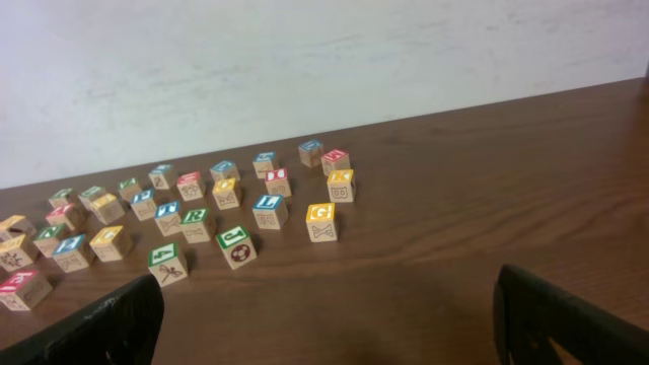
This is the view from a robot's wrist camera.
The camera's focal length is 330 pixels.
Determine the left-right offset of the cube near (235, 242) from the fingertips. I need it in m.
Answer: left by 0.090 m
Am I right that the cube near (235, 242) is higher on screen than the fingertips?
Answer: yes
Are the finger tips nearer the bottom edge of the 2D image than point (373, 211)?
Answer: yes
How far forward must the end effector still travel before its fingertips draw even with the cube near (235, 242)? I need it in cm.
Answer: 21.1 cm
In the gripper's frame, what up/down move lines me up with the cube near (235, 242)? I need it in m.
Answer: down by 0.129 m
